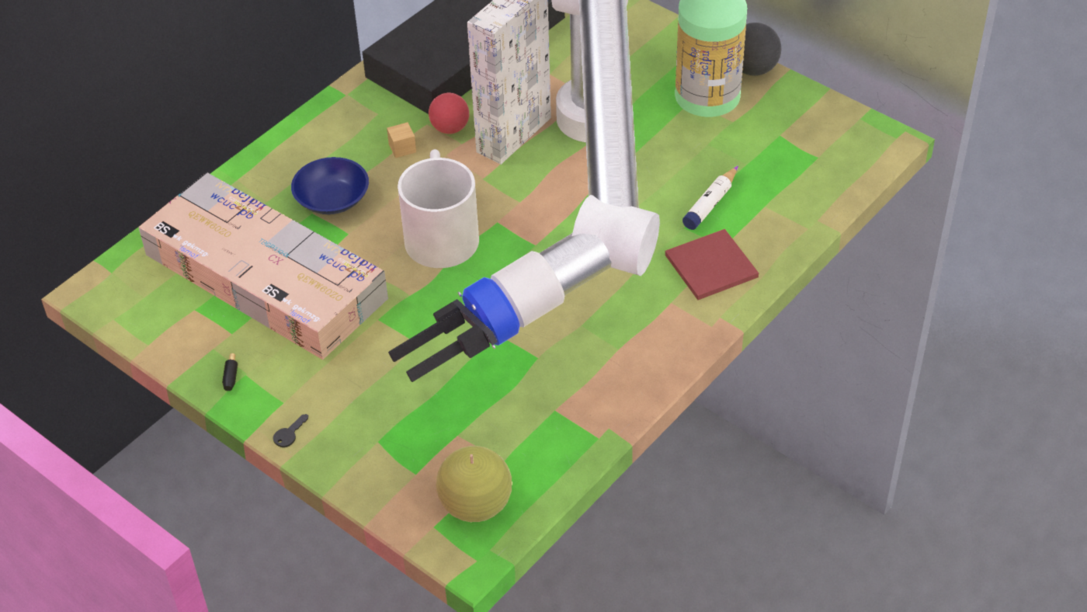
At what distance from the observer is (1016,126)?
291.1cm

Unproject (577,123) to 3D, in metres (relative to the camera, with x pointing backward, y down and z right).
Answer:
(-1.836, -0.189, 0.035)

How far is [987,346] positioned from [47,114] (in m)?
1.365

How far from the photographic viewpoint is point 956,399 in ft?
8.304

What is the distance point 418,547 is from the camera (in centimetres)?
152.2

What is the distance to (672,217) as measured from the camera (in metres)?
1.781

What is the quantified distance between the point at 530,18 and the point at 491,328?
38.0 centimetres

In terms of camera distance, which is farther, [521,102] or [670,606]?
[670,606]

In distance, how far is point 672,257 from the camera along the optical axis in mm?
1735

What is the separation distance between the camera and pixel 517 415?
161.6 centimetres

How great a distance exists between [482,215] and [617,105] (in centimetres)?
24.2

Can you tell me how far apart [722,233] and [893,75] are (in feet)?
0.984

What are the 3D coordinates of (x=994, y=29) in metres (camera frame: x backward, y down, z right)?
(-3.078, -0.481, 0.783)

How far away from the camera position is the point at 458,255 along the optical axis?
1736 millimetres

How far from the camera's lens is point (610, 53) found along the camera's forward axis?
1.624m

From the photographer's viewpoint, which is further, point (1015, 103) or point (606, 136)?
point (1015, 103)

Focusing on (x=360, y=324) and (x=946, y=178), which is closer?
(x=360, y=324)

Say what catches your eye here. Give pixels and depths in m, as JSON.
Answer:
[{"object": "mug", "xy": [439, 227], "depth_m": 1.699}, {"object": "box", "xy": [265, 264], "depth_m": 1.694}]
